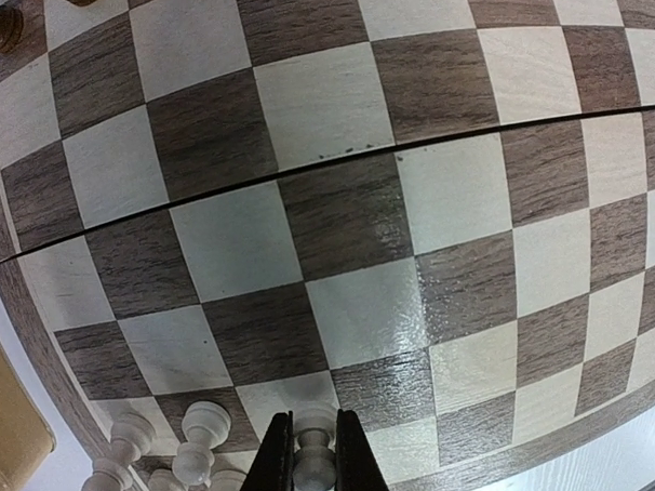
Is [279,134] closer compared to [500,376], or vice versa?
[279,134]

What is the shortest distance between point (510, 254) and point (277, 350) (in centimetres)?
7.4

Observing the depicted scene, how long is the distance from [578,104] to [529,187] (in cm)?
3.2

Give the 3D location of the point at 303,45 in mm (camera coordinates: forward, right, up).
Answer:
(84, -6, 50)

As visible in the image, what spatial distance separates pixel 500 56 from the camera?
0.278ft

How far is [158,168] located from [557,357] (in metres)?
0.14

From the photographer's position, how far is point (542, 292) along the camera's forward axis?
0.339 feet

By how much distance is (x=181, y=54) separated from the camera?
0.272 ft

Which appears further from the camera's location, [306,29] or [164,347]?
[164,347]

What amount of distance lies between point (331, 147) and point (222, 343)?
0.210 ft

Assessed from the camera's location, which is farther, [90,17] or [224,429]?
[224,429]

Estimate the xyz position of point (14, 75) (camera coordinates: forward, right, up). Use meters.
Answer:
(0.080, -0.101, 0.055)

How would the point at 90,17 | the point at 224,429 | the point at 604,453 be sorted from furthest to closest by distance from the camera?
the point at 604,453 → the point at 224,429 → the point at 90,17

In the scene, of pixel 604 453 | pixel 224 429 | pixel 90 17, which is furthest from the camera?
pixel 604 453

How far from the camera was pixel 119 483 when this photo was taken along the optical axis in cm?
8.7

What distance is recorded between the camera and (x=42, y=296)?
0.10 metres

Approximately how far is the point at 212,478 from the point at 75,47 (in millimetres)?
158

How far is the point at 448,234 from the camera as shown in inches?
3.83

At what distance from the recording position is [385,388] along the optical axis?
0.11 meters

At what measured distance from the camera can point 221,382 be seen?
0.353 feet

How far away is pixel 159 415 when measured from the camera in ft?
0.37

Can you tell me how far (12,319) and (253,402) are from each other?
97mm

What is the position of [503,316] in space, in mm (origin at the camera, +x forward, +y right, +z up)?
(105, 55, -22)
